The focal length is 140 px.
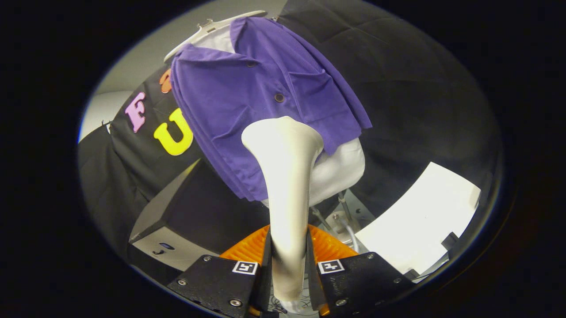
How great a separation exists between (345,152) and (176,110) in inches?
40.34

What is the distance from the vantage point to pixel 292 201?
0.12 metres

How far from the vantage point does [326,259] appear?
0.08m

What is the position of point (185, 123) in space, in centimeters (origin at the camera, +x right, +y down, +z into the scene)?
(-66.8, -31.1, 73.8)

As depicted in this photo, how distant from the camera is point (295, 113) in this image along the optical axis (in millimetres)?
283

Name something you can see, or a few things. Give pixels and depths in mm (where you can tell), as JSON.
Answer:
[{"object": "white hanger", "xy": [208, 31]}, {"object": "purple buttoned shirt", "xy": [247, 101], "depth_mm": 282}, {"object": "cream-white garment steamer", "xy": [285, 190], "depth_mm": 120}, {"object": "white sheet", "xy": [420, 221]}, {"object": "white undershirt", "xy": [340, 170], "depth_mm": 358}]

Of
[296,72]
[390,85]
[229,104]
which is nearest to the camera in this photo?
[296,72]

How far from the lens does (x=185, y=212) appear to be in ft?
0.75

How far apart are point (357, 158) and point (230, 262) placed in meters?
0.37

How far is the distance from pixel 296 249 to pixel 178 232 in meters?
0.23

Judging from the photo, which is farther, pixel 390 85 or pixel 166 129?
pixel 166 129

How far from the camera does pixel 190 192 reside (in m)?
0.28

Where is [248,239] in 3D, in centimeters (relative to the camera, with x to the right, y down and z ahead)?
(-3.4, 7.4, 10.8)

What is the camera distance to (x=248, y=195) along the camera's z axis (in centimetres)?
39.7

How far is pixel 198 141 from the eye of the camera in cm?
32.6

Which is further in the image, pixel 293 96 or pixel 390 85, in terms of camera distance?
pixel 390 85

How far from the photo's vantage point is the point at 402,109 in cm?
46.0

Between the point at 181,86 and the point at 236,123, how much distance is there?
0.21 meters
